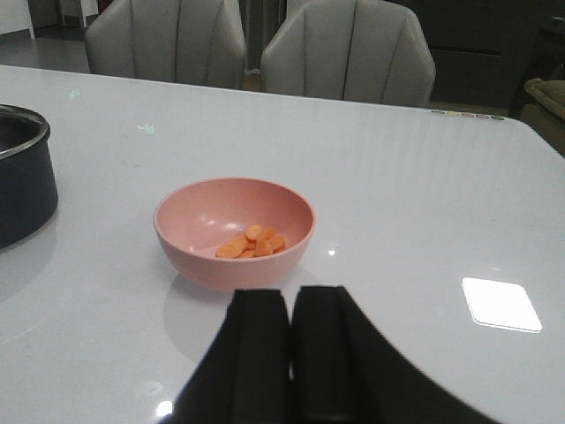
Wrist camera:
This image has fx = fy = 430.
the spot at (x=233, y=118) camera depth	744 mm
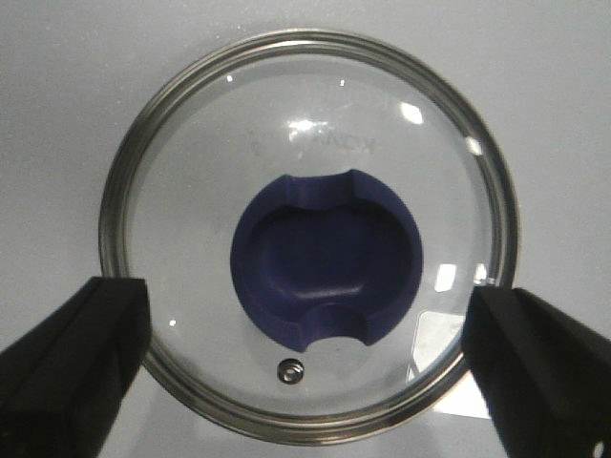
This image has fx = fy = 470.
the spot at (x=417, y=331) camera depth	208 mm
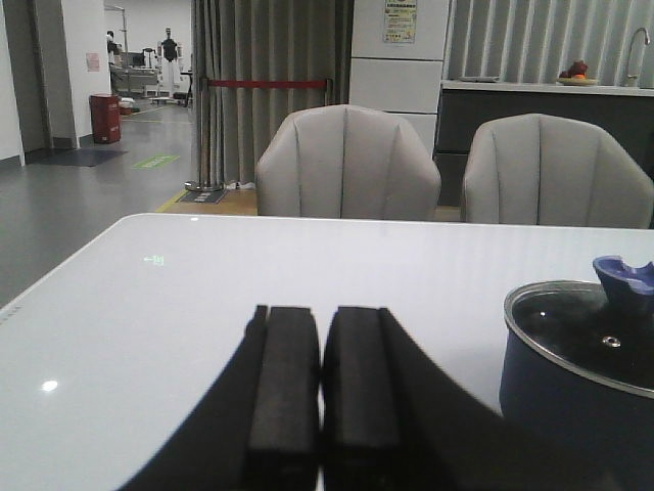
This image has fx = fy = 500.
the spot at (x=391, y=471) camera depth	77 mm
